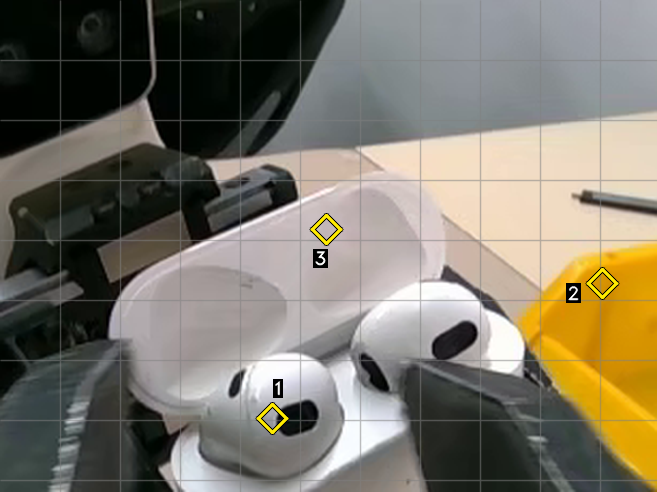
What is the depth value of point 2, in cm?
43.7 cm
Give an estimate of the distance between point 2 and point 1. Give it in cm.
36.0 cm
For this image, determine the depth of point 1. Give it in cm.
10.6 cm
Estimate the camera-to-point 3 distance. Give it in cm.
12.5 cm
